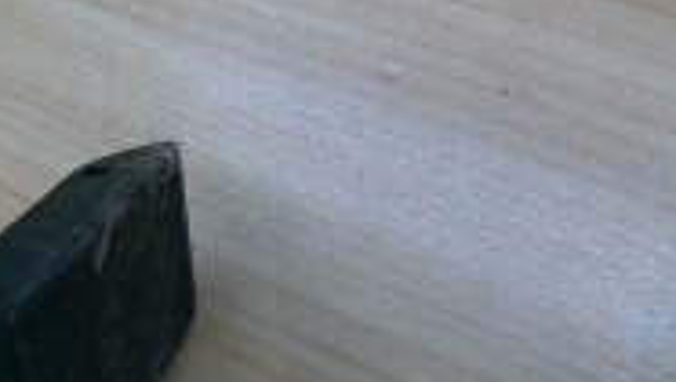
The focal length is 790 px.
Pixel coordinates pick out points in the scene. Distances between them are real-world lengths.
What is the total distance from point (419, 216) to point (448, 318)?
0.57 inches

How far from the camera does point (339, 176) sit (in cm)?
11.1

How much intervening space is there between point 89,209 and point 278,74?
0.162 ft

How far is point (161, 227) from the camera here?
0.279 ft

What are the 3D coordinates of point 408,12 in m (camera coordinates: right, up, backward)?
(0.011, 0.028, -0.121)

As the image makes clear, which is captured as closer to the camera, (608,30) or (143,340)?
(143,340)

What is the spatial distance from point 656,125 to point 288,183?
0.173ft

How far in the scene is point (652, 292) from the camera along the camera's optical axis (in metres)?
0.099

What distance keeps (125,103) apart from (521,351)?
0.066m

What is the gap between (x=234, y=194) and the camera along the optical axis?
0.365 ft

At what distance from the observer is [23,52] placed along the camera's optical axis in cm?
12.5

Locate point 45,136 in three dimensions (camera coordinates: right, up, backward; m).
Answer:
(-0.041, 0.008, -0.118)

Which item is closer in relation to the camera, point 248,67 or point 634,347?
point 634,347

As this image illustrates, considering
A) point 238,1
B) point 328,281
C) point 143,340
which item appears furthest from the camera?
point 238,1

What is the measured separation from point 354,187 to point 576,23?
4.3 centimetres

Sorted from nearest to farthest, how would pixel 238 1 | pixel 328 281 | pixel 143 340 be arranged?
pixel 143 340
pixel 328 281
pixel 238 1

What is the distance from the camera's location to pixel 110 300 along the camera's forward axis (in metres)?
0.075

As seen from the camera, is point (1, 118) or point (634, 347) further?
point (1, 118)

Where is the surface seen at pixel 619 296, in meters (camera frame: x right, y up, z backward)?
(0.036, -0.014, -0.099)

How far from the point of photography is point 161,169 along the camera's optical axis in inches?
3.35

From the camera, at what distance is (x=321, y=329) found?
102mm

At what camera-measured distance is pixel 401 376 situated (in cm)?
9.8

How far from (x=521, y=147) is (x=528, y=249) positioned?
1.5 cm
